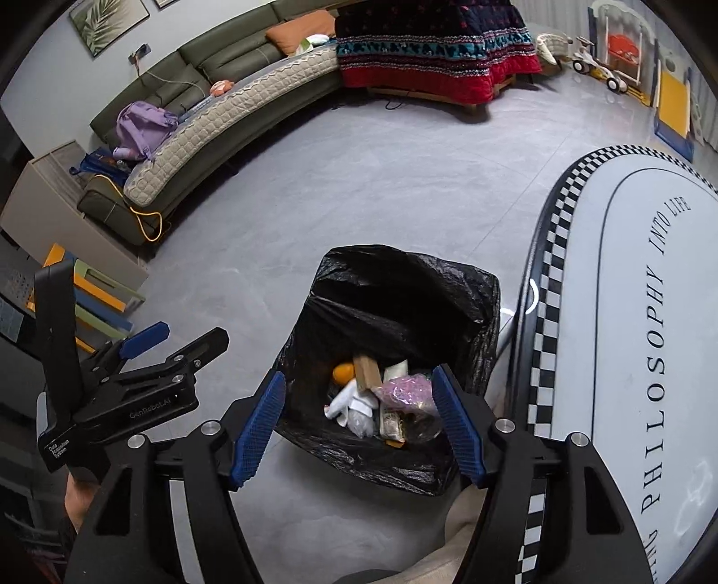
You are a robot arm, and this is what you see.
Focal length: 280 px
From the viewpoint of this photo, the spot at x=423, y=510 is 0.444 m away.
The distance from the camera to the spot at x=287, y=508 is 0.507 m.
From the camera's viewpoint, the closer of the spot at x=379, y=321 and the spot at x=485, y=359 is the spot at x=485, y=359.
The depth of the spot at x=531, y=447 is 0.064 m.
